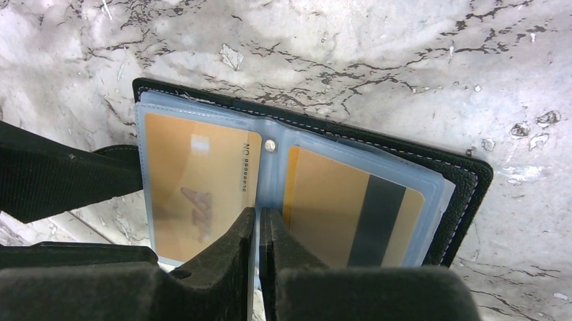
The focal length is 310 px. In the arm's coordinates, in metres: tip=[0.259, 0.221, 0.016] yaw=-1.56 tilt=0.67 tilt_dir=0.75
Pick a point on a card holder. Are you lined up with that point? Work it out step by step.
Card holder: pixel (464, 170)
Going straight down, the gripper lands at: (266, 207)
Error right in the image ≈ 0.078 m
Error up in the image ≈ 0.035 m
Image right, in the arm's axes = (cos(yaw), sin(yaw)) = (cos(-1.56), sin(-1.56)) = (0.011, -1.000)
Image up, in the arm's axes = (-sin(yaw), cos(yaw)) = (1.000, 0.011)
Move = error right · image right + error up · image up = 0.078 · (0.011, -1.000) + 0.035 · (1.000, 0.011) = (0.036, -0.078) m
New position = tip + move = (0.259, 0.221) + (0.036, -0.078) = (0.295, 0.143) m
Length of the move = √(0.036² + (-0.078)²) = 0.086 m
Lined up (within 0.02 m)? 0.086 ≥ 0.02, so no
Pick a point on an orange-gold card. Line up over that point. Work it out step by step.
Orange-gold card: pixel (203, 155)
Going straight down, the gripper lands at: (266, 207)
Error right in the image ≈ -0.026 m
Error up in the image ≈ 0.027 m
Image right, in the arm's axes = (cos(yaw), sin(yaw)) = (cos(-1.56), sin(-1.56)) = (0.011, -1.000)
Image up, in the arm's axes = (-sin(yaw), cos(yaw)) = (1.000, 0.011)
Move = error right · image right + error up · image up = -0.026 · (0.011, -1.000) + 0.027 · (1.000, 0.011) = (0.027, 0.026) m
New position = tip + move = (0.259, 0.221) + (0.027, 0.026) = (0.286, 0.247) m
Length of the move = √(0.027² + 0.026²) = 0.037 m
Already lined up (within 0.02 m)? 0.037 ≥ 0.02, so no
